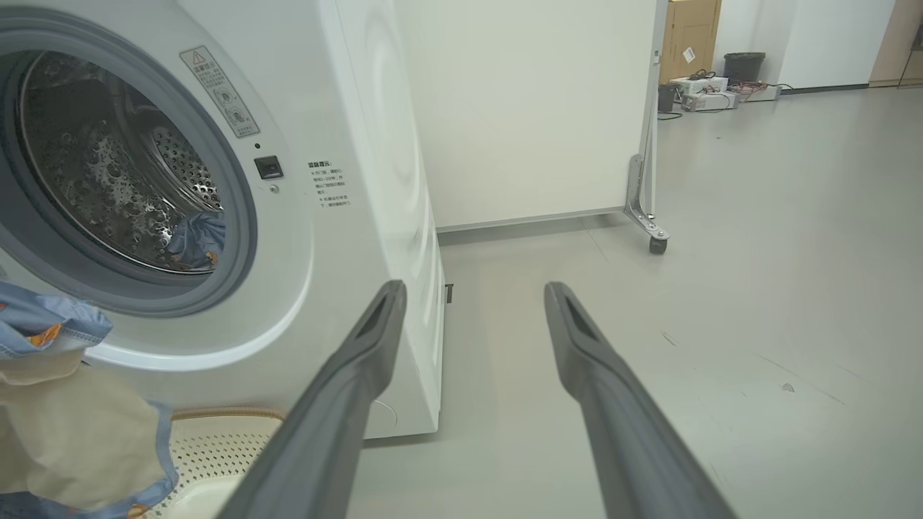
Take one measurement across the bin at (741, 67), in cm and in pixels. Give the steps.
Actual size ≈ 26.7 cm
Endpoints: (724, 67), (760, 67)
Size in pixels = 760 - 724 = 36 px
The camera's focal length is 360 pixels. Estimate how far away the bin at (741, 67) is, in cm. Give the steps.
Distance from the camera = focal length * actual size / size in pixels = 360 * 26.7 / 36 = 267.0 cm
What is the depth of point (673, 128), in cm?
203.3
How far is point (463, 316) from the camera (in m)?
0.846
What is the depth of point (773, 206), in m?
1.132
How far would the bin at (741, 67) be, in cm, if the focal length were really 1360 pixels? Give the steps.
Distance from the camera = focal length * actual size / size in pixels = 1360 * 26.7 / 36 = 1008.7 cm
